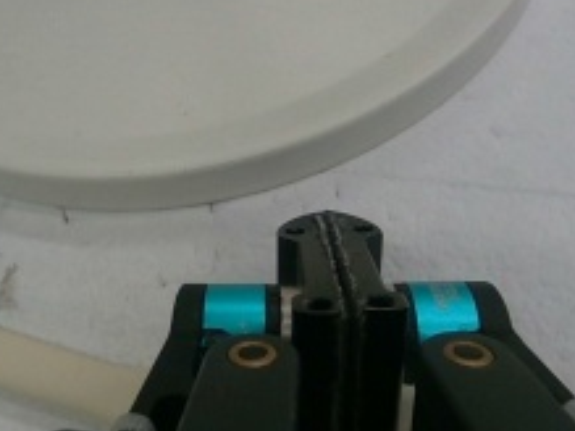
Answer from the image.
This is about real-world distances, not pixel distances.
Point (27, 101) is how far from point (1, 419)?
roughly 0.073 m
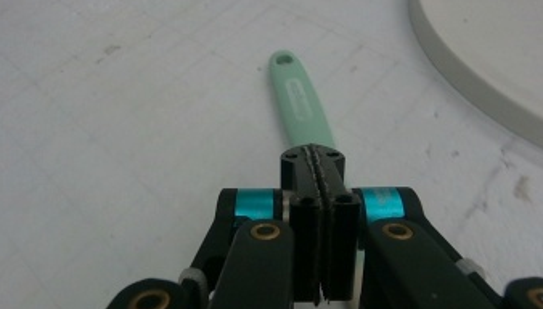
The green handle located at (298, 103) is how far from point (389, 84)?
roughly 0.044 m
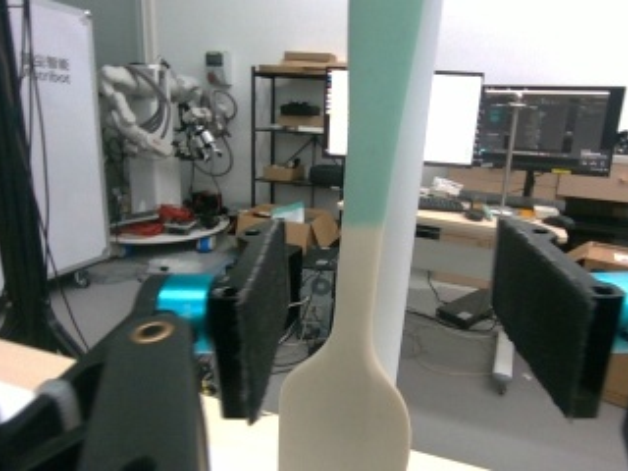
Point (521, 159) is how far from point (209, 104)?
roughly 2.231 m
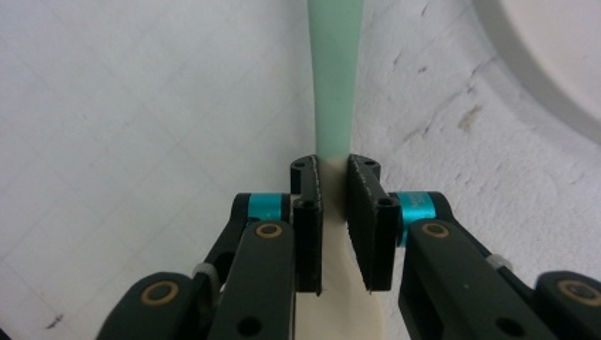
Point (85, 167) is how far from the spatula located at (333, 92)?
roughly 0.108 m
